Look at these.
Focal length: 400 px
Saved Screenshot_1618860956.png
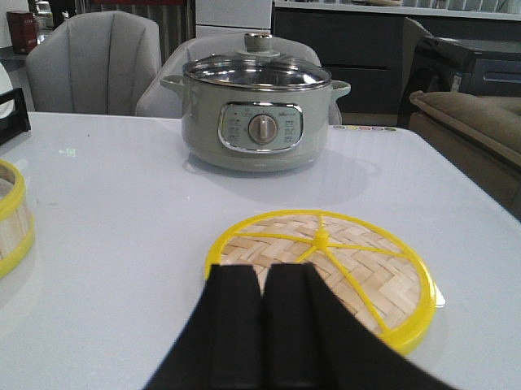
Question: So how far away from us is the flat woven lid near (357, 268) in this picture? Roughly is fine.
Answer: 37 cm

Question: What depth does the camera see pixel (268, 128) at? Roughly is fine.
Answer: 56 cm

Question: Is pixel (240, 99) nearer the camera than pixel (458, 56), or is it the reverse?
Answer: pixel (240, 99)

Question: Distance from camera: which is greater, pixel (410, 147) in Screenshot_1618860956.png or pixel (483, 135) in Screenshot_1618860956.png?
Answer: pixel (483, 135) in Screenshot_1618860956.png

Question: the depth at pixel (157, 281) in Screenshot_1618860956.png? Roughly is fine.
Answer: 39 cm

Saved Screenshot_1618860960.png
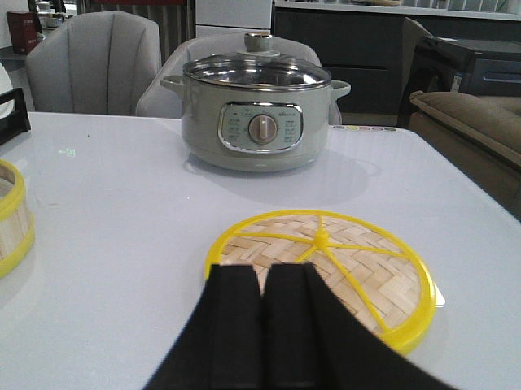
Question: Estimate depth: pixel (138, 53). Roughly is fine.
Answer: 139 cm

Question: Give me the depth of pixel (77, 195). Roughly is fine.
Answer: 54 cm

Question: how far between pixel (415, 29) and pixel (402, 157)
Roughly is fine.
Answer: 191 cm

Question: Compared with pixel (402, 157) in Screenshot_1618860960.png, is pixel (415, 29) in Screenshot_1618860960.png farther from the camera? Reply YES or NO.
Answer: YES

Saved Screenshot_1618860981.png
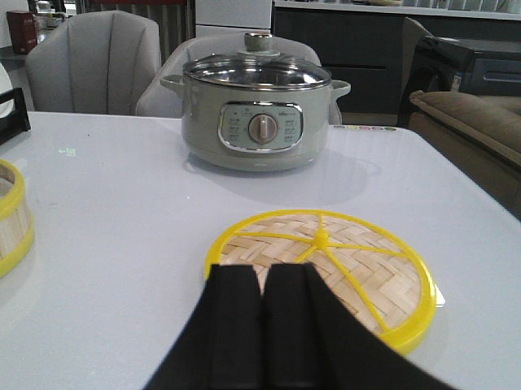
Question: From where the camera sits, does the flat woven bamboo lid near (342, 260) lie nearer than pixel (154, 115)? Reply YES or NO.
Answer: YES

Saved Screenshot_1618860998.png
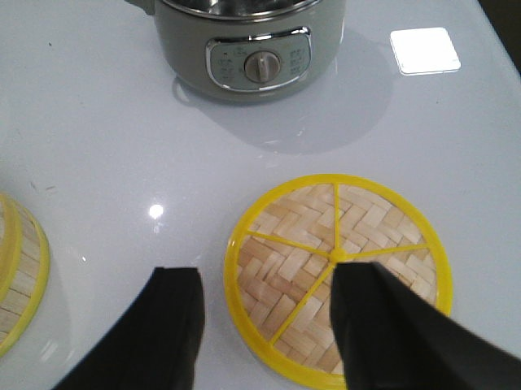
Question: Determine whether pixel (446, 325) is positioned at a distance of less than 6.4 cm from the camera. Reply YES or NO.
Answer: NO

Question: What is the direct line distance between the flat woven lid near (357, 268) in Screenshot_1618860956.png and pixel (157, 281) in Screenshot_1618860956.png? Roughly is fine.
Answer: 19 cm

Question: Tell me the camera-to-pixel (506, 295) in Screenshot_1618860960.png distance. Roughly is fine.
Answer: 40 cm

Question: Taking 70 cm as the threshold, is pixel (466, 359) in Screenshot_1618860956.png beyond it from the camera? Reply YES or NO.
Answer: NO

